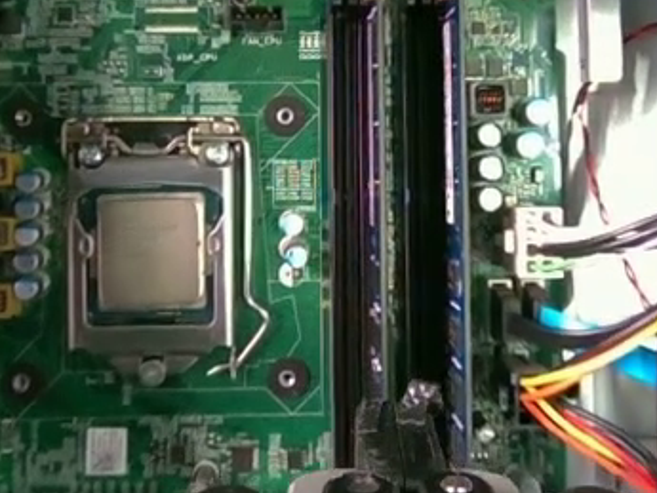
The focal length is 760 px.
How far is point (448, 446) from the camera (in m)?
0.208
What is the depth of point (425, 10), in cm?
21.1
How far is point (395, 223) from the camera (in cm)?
21.8
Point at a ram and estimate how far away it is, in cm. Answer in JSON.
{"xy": [448, 206], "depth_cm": 20.3}
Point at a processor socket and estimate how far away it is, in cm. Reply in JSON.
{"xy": [153, 252], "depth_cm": 21.1}
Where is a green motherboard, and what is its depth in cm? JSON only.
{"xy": [179, 14], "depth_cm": 22.1}
